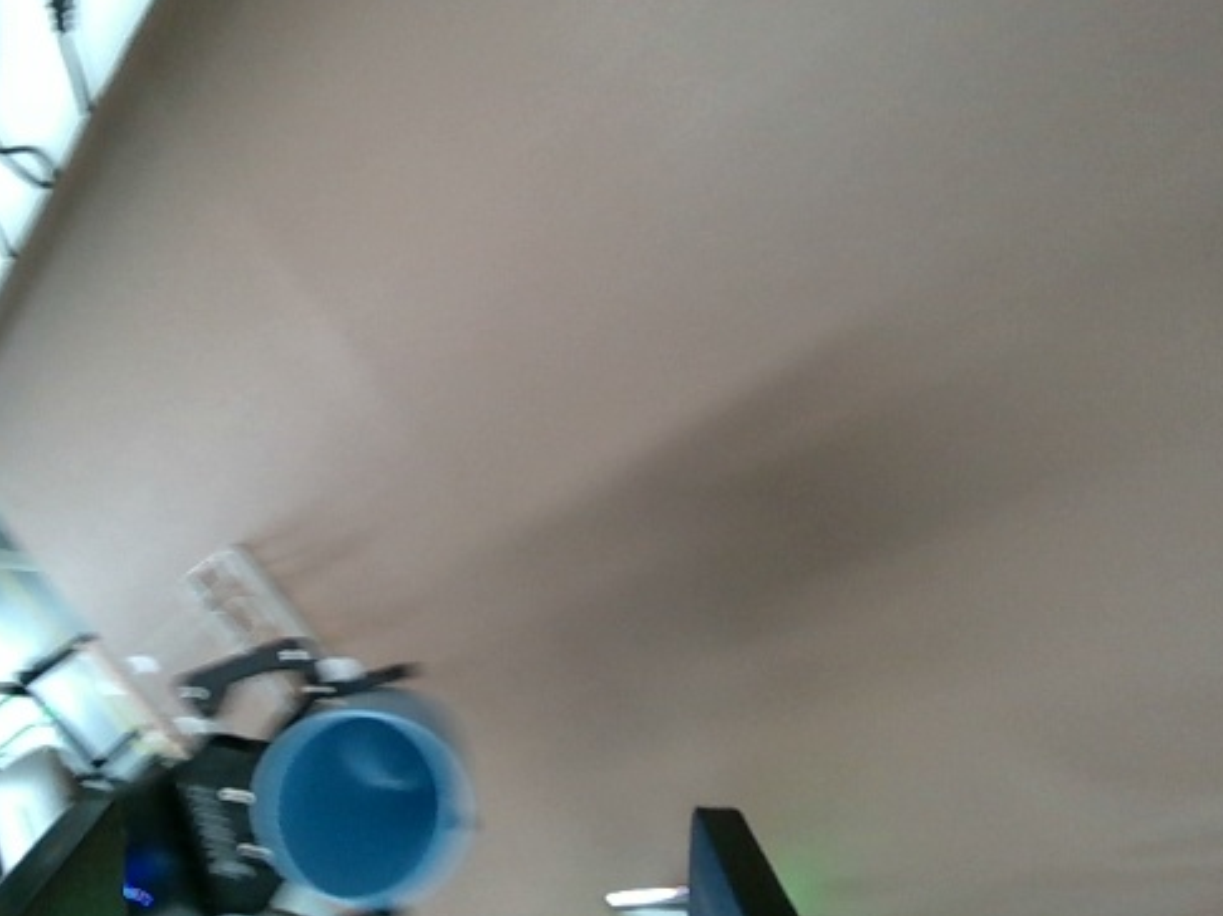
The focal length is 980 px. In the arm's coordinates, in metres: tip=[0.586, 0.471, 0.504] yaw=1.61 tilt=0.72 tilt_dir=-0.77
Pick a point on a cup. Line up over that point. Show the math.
Cup: at (356, 801)
Spot straight below the gripper: (955, 140)
Gap right in the image ≈ -0.113 m
Gap up in the image ≈ -0.184 m
Image right, in the arm's axes = (cos(yaw), sin(yaw)) = (cos(1.61), sin(1.61)) = (-0.039, 0.999)
Image up, in the arm's axes = (-sin(yaw), cos(yaw)) = (-0.999, -0.039)
Move = gap right × image right + gap up × image up = -0.113 × (-0.039, 0.999) + (-0.184) × (-0.999, -0.039) = (0.188, -0.106) m
New position = tip + move = (0.586, 0.471) + (0.188, -0.106) = (0.774, 0.365) m
Distance to move = √(0.188² + (-0.106)²) = 0.216 m
Lined up already (within 0.02 m)? 0.216 ≥ 0.02, so no
